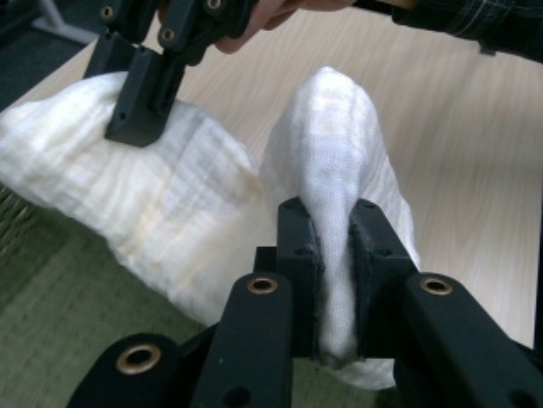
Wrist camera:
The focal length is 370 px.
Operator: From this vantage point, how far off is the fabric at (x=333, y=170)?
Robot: From the lens, the fabric at (x=333, y=170) is about 10.0 cm away.
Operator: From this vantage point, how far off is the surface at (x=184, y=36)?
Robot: From the lens, the surface at (x=184, y=36) is about 14.7 cm away.
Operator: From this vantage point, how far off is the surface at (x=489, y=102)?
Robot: From the lens, the surface at (x=489, y=102) is about 44.2 cm away.
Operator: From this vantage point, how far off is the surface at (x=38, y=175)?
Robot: From the lens, the surface at (x=38, y=175) is about 14.1 cm away.
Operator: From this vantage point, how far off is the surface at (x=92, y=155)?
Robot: From the lens, the surface at (x=92, y=155) is about 15.2 cm away.
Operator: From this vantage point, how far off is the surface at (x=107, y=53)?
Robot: From the lens, the surface at (x=107, y=53) is about 16.8 cm away.
